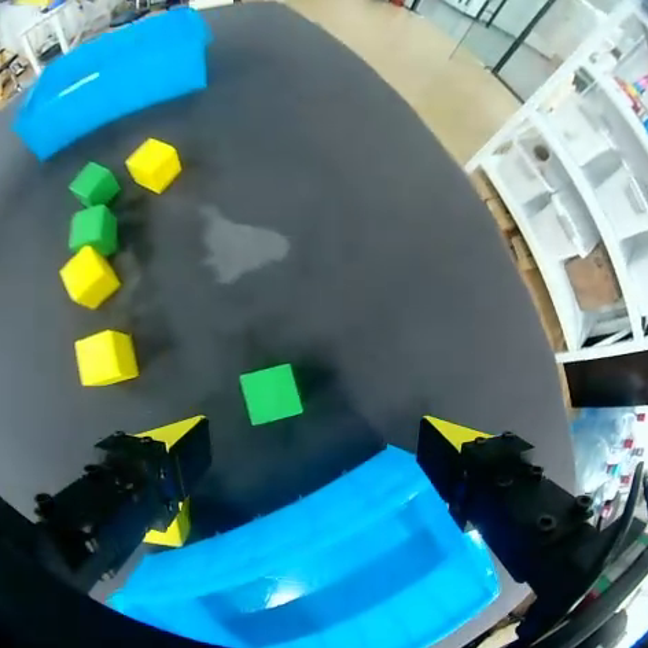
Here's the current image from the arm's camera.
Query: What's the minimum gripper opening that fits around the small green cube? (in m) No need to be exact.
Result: 0.03
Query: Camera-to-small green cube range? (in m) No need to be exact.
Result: 0.15
